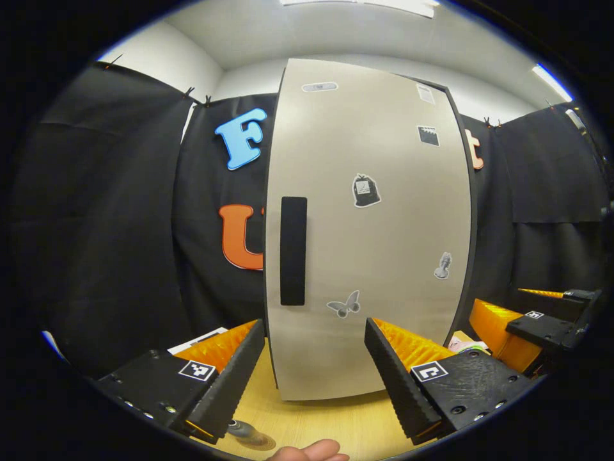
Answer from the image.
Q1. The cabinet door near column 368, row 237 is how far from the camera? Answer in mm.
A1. 287mm

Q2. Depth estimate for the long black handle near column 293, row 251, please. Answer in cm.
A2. 28.9cm

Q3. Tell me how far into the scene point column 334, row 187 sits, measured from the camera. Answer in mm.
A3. 289mm

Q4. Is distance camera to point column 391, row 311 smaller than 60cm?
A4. yes

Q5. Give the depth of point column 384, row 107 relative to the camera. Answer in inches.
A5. 11.0in

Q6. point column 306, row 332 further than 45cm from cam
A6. no

